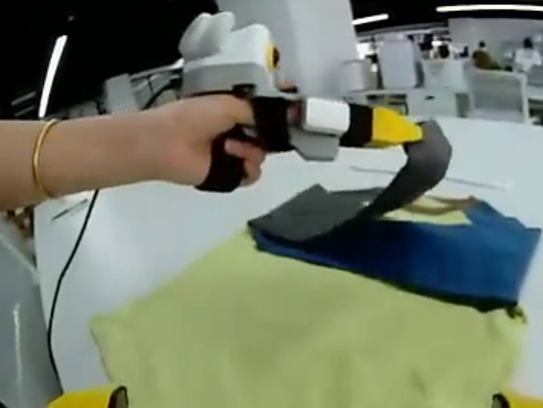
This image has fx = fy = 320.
Q1. Say the depth of the dark sleeve at <422, 167>.
1) 0.487 m 2) 0.108 m 3) 0.229 m
A1. 3) 0.229 m

Q2. Need depth of pixel <432, 127> from the camera.
1) 0.108 m 2) 0.226 m 3) 0.052 m
A2. 2) 0.226 m

Q3. closest to cam between pixel <113, 78> and pixel <352, 369>?
1) pixel <352, 369> 2) pixel <113, 78>
A3. 1) pixel <352, 369>

Q4. Is the distance from the camera to pixel <193, 197> greater than the distance to the garment at <329, 372>?
1) Yes 2) No
A4. 1) Yes

